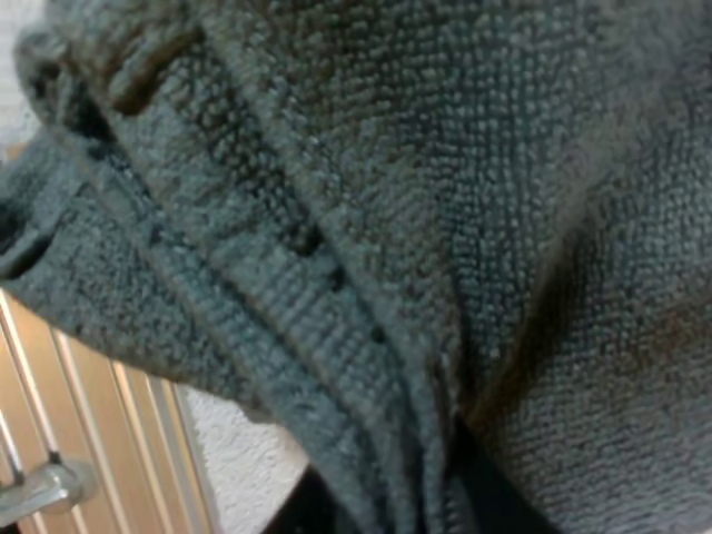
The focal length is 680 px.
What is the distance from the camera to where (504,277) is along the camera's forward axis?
0.123 metres

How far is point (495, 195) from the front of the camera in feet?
0.392

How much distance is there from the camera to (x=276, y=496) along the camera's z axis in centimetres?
24.8

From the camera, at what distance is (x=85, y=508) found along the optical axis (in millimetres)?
256

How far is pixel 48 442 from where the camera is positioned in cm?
24.7

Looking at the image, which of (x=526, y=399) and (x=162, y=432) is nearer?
(x=526, y=399)

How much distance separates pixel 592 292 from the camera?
131 millimetres

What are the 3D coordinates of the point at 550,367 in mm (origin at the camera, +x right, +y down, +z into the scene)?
(35, 18, 134)

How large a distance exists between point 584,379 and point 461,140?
5.5cm

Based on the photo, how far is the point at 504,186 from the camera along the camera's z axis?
0.119m

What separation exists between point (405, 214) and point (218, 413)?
0.155 metres

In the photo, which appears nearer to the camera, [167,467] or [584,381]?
[584,381]

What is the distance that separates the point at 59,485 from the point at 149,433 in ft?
0.130

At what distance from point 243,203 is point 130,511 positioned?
0.634 feet

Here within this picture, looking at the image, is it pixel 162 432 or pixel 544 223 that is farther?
pixel 162 432

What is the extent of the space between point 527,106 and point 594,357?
0.170ft

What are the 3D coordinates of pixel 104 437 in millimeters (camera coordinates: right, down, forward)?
(-94, 56, 242)

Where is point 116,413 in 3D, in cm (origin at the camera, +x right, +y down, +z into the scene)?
(-8.8, 4.6, 23.6)

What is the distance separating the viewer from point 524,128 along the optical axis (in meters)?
0.117

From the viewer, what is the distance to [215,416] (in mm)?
242

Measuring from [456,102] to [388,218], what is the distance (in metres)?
0.024
